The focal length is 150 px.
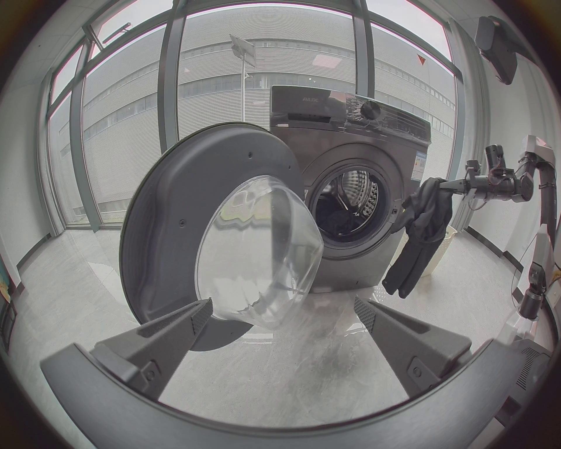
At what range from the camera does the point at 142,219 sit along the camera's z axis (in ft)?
0.348

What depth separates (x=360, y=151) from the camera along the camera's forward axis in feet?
1.344

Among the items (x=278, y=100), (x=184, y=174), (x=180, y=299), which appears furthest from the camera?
(x=278, y=100)

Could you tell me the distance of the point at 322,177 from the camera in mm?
452

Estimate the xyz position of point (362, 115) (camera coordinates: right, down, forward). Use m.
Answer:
(0.236, -0.313, 0.344)

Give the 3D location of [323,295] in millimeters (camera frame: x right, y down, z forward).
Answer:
(222, 360, 713)

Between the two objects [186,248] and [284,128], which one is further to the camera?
[284,128]

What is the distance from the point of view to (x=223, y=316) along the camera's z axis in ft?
0.748

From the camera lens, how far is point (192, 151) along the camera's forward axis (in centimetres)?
12.6

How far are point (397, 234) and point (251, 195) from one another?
2.150ft

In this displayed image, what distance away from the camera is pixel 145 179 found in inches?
4.01

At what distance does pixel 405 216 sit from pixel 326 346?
54.8 cm

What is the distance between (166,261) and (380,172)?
0.586 meters

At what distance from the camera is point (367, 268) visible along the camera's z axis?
64.4 cm

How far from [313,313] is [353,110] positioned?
78.3 centimetres

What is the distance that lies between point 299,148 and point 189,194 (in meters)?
0.356

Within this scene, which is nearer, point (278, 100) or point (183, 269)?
point (183, 269)

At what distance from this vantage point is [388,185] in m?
0.462

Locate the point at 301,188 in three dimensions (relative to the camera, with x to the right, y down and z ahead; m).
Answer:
(0.055, -0.093, 0.394)

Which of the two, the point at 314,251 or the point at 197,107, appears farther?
the point at 197,107

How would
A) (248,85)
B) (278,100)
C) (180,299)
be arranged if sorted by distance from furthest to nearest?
(248,85), (278,100), (180,299)

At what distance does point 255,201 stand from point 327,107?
352mm

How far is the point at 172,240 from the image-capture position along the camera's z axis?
0.131 meters
